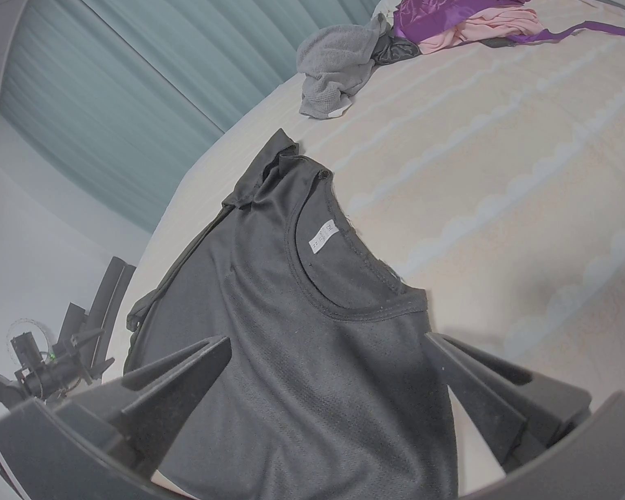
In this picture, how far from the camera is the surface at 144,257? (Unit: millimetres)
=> 820 millimetres
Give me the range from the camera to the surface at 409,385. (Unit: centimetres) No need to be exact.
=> 10 centimetres
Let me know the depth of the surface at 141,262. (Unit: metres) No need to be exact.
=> 0.80 metres
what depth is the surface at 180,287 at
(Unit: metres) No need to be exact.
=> 0.35 metres
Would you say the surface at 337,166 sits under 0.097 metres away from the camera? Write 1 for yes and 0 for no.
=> 0
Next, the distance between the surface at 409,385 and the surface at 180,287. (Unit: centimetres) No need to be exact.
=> 38 centimetres
